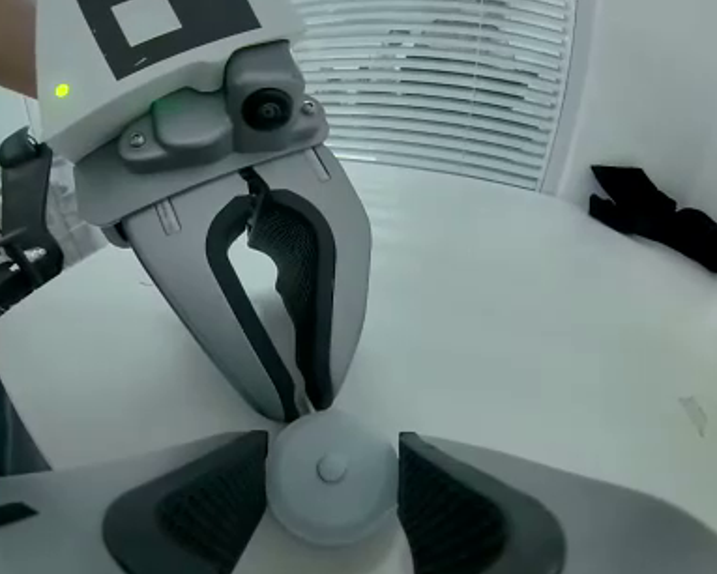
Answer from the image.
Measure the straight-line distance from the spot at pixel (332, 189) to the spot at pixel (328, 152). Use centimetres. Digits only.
2.0
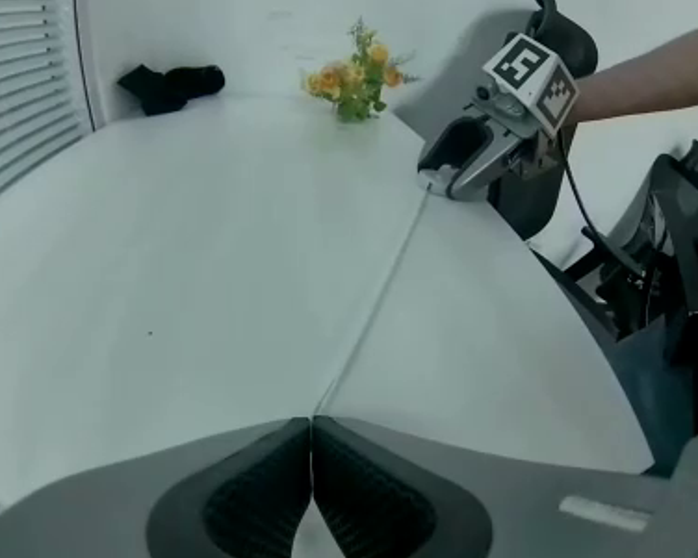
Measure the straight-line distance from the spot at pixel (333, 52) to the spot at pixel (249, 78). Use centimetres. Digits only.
21.5
